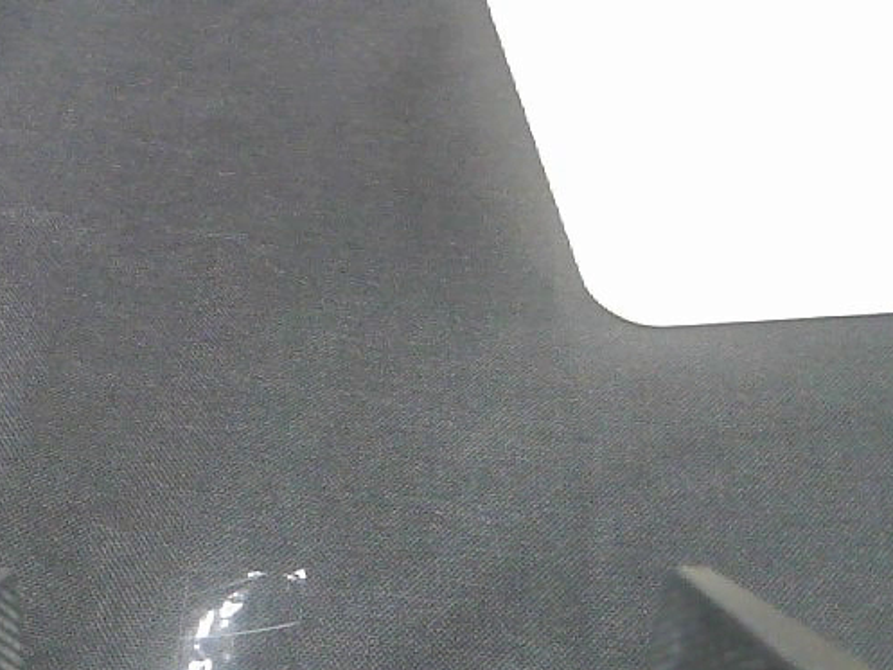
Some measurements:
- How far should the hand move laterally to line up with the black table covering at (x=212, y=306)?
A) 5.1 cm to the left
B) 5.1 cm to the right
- A)
